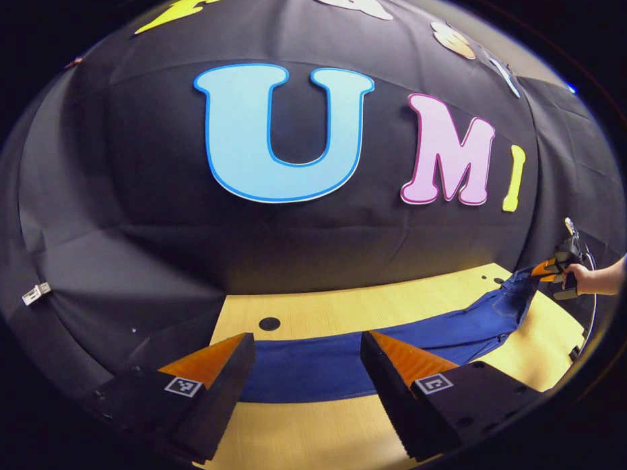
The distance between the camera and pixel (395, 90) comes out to 0.28 meters.
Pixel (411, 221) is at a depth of 0.44 meters.
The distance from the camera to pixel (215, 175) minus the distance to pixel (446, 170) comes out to -0.05 meters.
